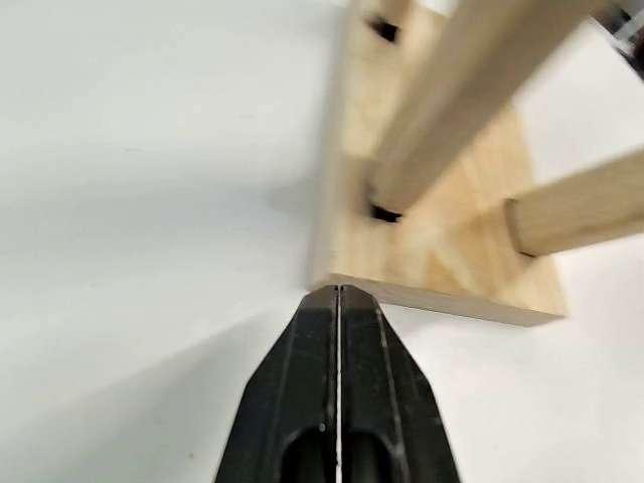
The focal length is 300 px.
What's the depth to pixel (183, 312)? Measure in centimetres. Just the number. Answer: 11.5
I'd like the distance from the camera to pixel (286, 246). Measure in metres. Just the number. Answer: 0.139
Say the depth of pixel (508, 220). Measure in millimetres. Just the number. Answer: 174
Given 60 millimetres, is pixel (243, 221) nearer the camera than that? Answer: No
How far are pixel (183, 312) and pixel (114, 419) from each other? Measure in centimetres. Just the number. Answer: 3.9
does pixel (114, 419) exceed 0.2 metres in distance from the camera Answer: No
